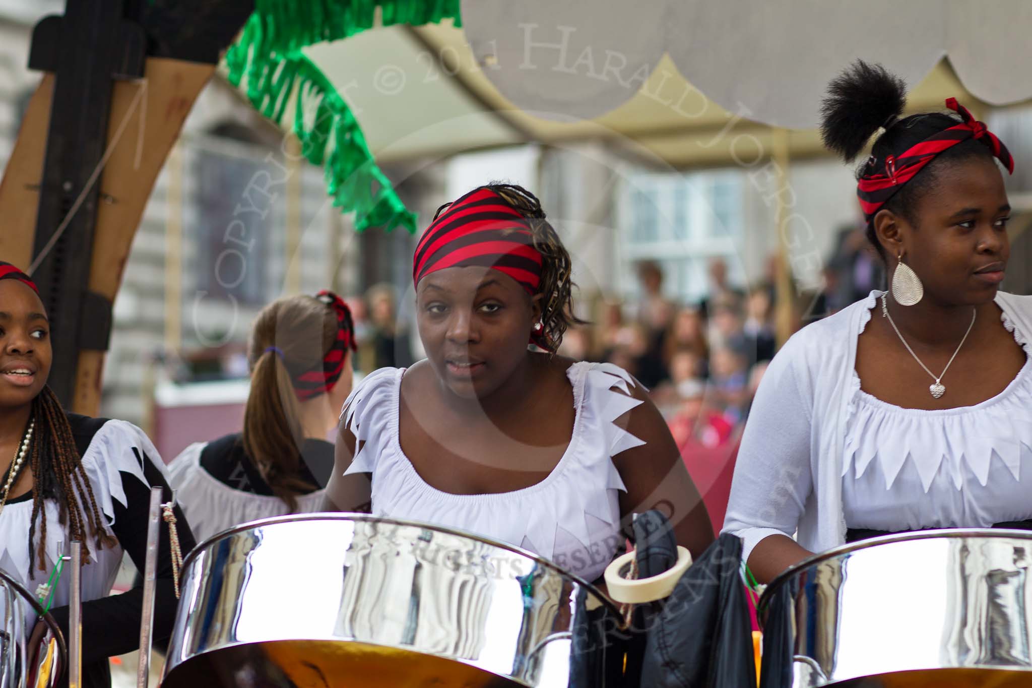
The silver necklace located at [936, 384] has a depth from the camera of 2.3 meters.
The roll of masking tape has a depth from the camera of 2.0 meters.
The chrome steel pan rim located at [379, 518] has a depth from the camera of 2.0 meters.
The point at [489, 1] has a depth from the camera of 2.7 meters.
